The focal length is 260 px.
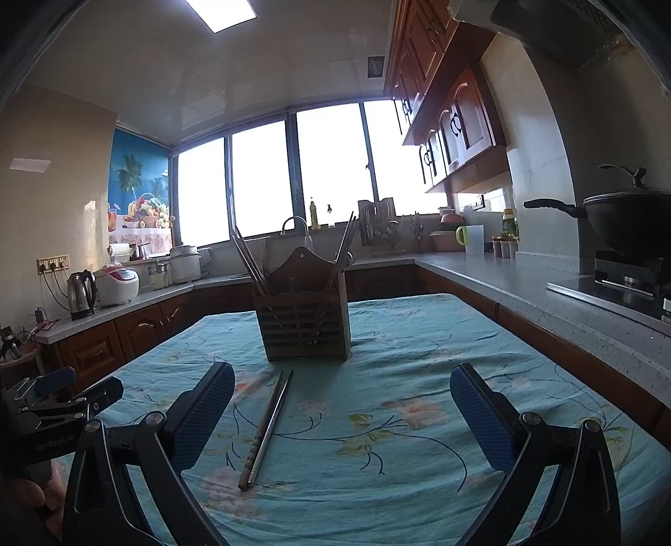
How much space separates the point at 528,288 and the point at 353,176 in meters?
1.879

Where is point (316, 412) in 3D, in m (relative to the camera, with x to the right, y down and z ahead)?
(-0.028, 0.140, 0.266)

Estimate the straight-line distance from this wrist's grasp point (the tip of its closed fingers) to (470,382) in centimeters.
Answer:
6.5

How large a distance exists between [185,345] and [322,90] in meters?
2.214

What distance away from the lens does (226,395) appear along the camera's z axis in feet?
0.299

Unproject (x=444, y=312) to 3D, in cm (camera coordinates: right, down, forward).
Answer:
(23.6, 5.6, 55.6)

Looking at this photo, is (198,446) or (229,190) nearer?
(198,446)

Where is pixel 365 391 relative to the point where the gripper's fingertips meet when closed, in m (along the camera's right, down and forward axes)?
(0.029, 0.090, 0.170)

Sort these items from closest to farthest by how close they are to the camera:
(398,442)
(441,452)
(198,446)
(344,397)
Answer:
(198,446) → (441,452) → (398,442) → (344,397)

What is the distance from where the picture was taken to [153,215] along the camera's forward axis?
1867mm

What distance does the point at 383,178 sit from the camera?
6.659 feet

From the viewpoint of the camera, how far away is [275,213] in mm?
2153

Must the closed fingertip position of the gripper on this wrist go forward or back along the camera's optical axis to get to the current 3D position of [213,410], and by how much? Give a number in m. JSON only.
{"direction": "back", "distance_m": 0.049}

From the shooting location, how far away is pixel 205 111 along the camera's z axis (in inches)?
65.47

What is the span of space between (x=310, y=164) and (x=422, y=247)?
3.903ft

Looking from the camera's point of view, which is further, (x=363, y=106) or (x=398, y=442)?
(x=363, y=106)

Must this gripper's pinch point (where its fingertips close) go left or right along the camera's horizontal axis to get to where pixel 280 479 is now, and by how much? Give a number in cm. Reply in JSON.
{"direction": "left", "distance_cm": 5.1}

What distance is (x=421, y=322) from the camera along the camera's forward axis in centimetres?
51.6

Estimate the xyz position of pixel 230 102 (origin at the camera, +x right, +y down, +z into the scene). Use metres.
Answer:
(-0.949, -1.598, 1.648)

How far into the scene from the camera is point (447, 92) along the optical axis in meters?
0.956

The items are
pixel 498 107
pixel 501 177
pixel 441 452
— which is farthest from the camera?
pixel 501 177

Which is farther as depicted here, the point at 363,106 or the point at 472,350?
the point at 363,106

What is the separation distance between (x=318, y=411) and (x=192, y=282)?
1820 mm

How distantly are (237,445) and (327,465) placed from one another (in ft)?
0.320

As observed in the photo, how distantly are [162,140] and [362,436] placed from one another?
2.968 meters

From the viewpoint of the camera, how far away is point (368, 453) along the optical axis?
0.194m

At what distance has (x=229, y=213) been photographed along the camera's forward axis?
2.157 meters
